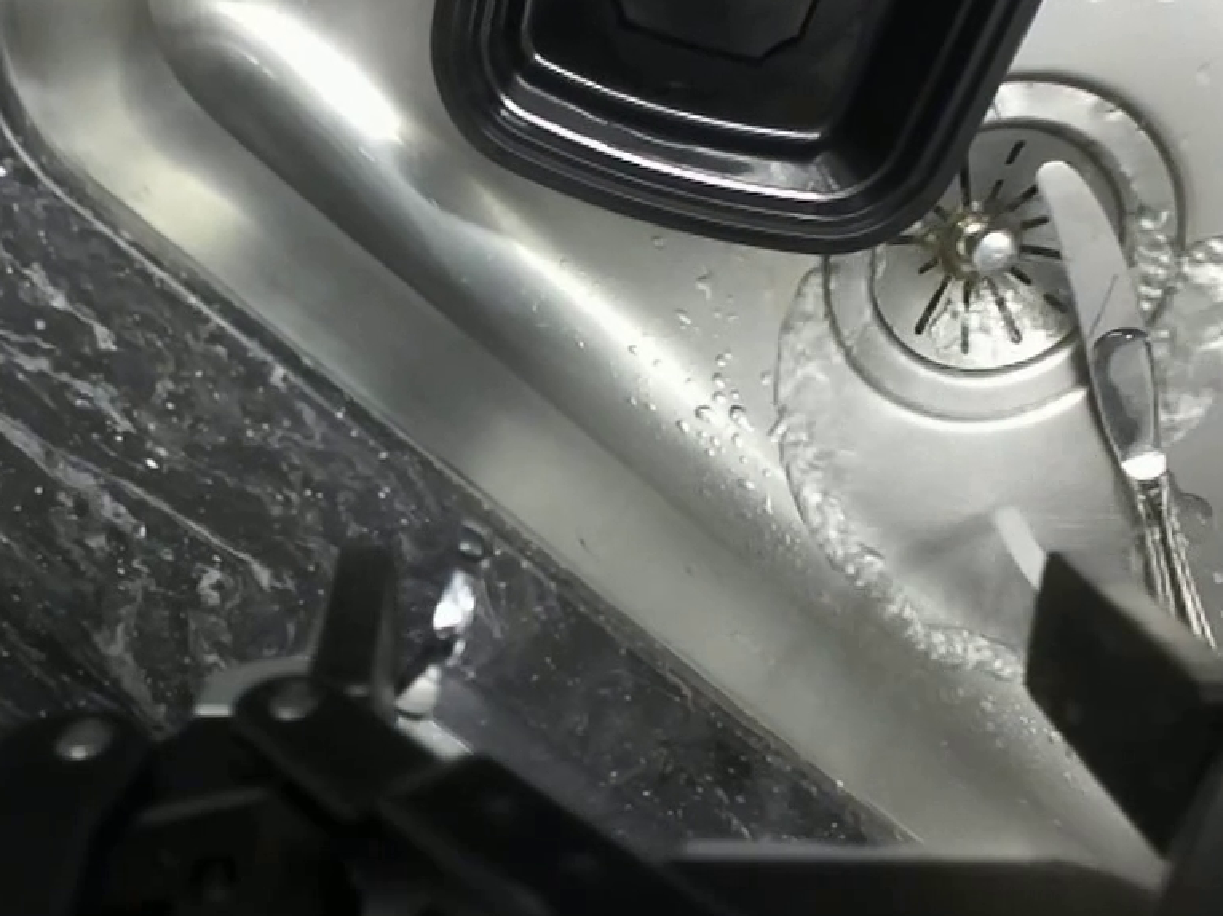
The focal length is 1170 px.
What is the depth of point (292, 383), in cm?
25.5
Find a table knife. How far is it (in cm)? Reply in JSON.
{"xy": [1126, 379], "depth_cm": 40.3}
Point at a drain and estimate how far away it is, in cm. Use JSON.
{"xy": [981, 249], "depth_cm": 40.0}
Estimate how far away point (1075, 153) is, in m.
0.380
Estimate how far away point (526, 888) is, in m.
0.083
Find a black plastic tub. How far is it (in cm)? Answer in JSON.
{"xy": [749, 59], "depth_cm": 35.6}
